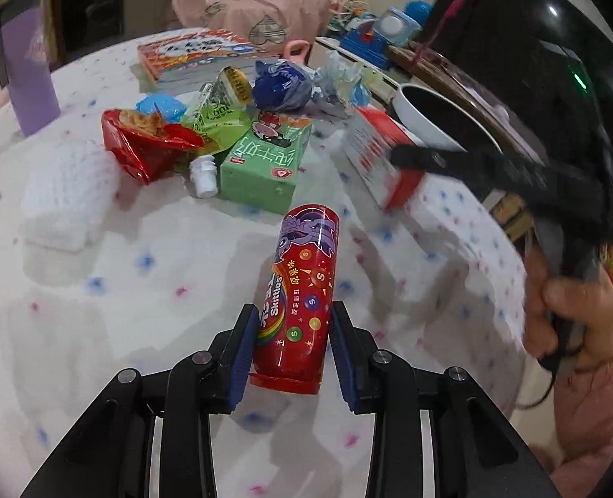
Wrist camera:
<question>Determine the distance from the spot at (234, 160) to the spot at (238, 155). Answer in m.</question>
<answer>0.005 metres</answer>
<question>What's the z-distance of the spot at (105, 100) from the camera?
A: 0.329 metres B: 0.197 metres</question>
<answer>B</answer>
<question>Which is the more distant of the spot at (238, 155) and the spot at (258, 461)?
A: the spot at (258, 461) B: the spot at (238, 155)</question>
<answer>B</answer>
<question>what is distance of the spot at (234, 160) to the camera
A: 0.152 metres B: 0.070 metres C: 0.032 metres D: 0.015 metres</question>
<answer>A</answer>
